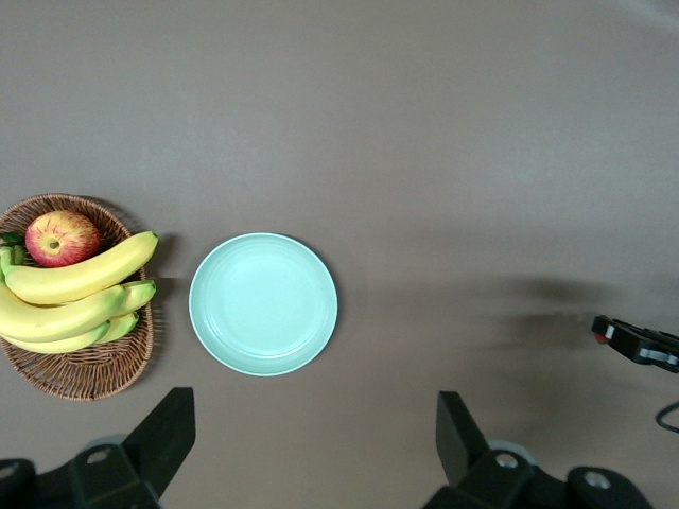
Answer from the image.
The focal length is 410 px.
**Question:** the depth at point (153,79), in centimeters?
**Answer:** about 52.2 centimeters

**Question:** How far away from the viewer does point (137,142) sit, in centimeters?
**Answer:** about 53.5 centimeters

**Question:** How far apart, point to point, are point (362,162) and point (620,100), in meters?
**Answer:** about 0.355 meters

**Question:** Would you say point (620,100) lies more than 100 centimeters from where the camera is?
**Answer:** no

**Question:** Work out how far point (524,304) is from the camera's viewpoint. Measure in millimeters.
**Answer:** about 586 millimeters

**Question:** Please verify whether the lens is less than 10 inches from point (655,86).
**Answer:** no

